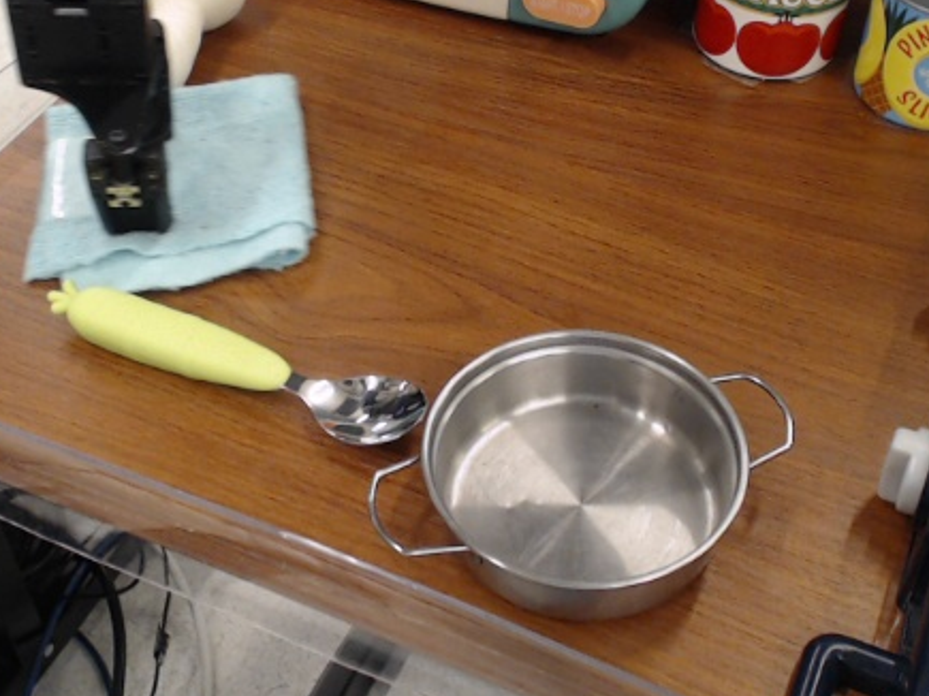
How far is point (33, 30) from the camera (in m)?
0.45
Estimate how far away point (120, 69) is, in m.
0.47
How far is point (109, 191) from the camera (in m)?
0.47
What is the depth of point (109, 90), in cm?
46.9
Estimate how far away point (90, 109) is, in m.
0.46
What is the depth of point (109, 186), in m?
0.47
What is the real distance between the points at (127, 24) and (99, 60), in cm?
2.0
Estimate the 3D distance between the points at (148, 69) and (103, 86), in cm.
1.7
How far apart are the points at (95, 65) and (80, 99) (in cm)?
1.4
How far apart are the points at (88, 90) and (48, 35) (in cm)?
2.4
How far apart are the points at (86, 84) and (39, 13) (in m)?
0.03
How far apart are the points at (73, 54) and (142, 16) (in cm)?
3.0
